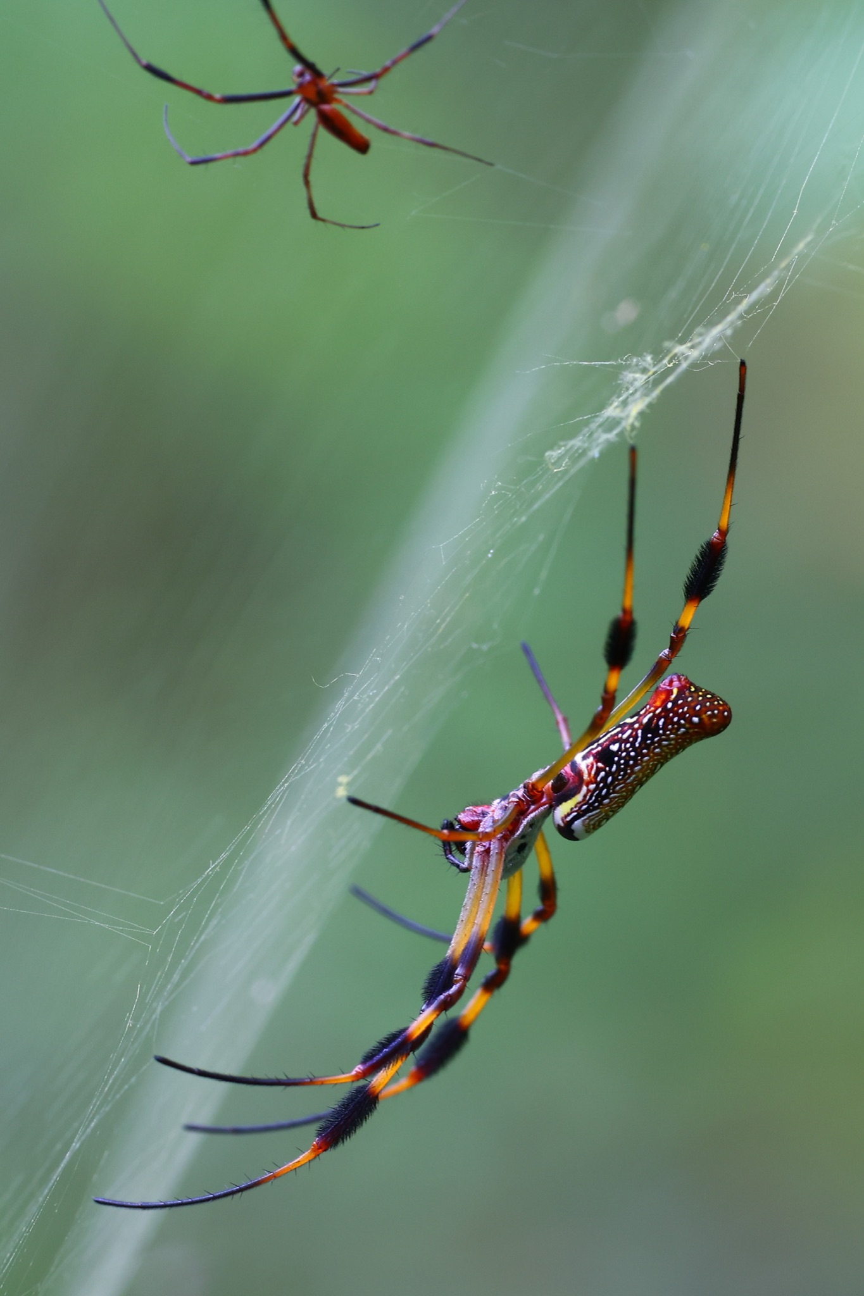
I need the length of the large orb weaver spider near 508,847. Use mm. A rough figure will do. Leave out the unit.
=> 98
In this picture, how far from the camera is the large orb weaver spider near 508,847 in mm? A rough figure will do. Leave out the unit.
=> 107
